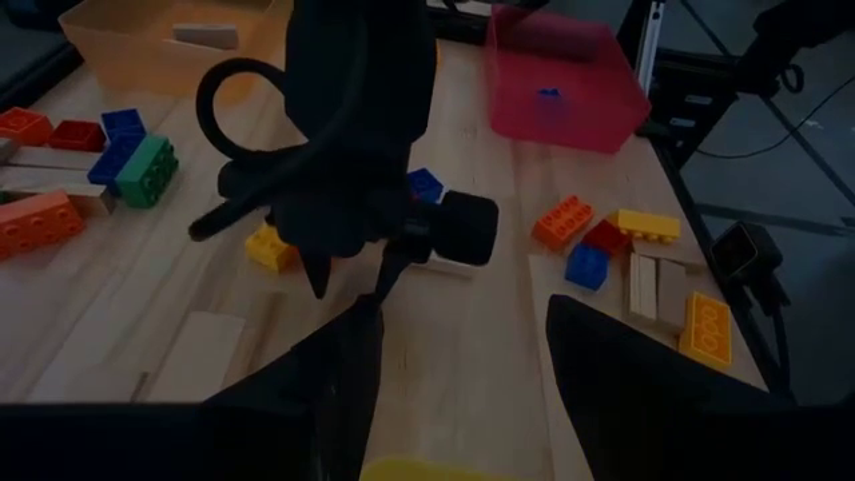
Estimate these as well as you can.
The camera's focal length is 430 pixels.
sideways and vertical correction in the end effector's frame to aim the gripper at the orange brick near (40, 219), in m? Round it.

left 0.31m, down 0.04m

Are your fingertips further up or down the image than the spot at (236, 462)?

up

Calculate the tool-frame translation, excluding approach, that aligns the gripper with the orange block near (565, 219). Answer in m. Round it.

right 0.12m, down 0.07m

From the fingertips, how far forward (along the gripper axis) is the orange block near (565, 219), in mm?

313mm

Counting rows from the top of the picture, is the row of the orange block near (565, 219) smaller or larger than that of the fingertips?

smaller

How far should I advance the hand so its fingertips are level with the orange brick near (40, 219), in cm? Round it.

22cm

